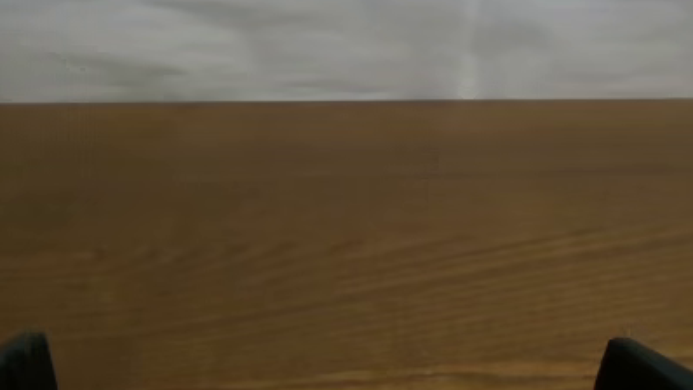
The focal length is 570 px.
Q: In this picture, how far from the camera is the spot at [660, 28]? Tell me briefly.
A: Around 67.3 centimetres.
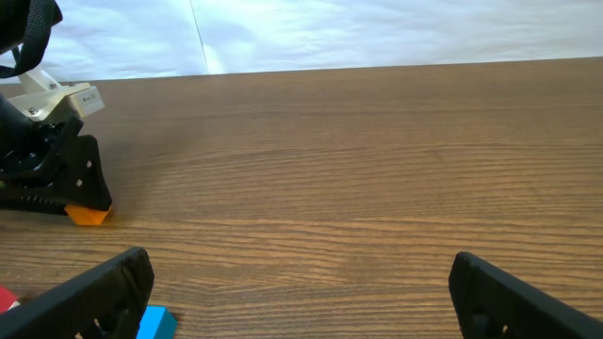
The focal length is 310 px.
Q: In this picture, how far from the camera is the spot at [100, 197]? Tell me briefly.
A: Around 31.4 centimetres.
